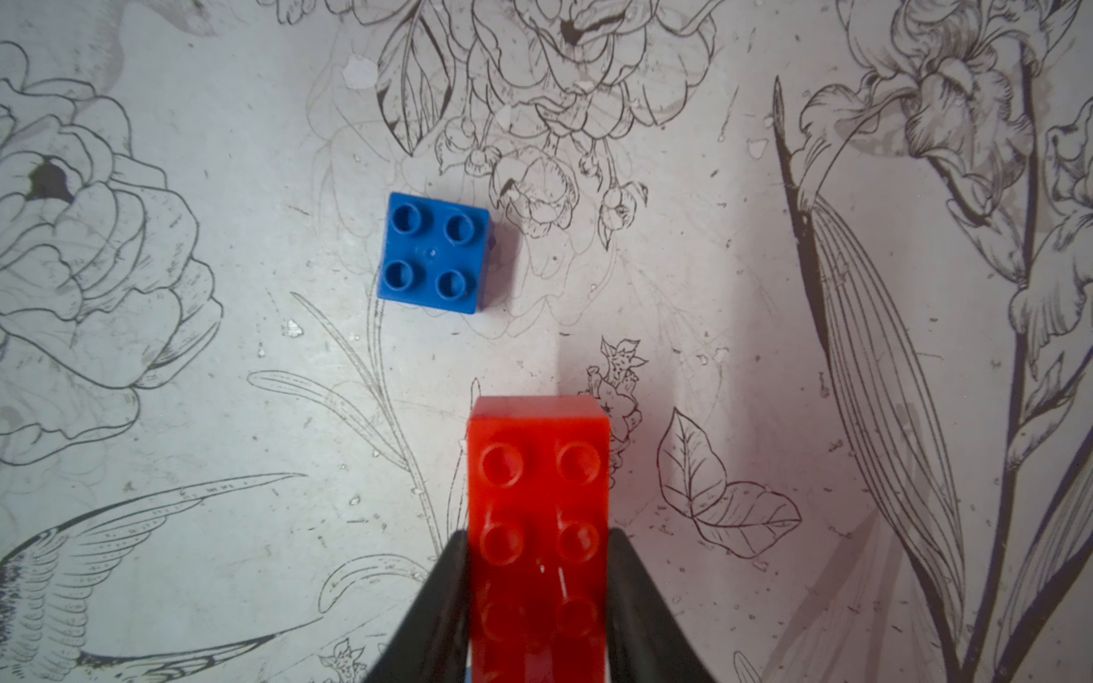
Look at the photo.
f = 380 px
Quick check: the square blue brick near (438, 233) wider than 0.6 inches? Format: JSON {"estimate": true}
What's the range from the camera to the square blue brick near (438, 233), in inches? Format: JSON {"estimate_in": 4.7}
